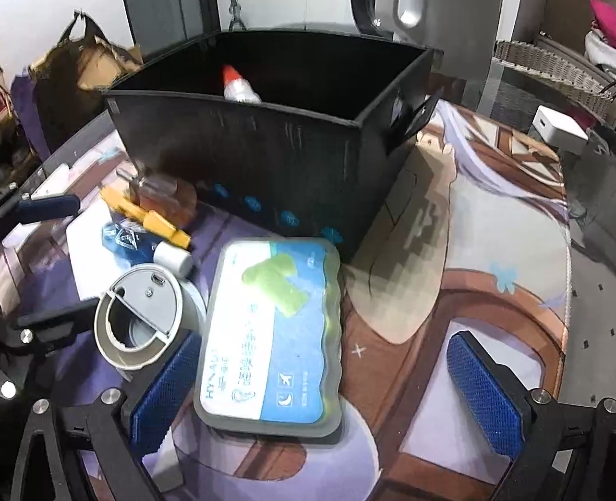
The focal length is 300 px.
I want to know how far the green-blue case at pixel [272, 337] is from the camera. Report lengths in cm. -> 10.1 centimetres
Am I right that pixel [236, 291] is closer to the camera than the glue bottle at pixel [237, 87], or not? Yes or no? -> yes
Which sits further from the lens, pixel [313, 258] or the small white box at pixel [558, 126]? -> the small white box at pixel [558, 126]
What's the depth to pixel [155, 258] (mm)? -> 132 millimetres
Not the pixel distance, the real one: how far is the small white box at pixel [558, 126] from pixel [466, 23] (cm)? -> 16.7 centimetres
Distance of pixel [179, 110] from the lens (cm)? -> 11.4 centimetres
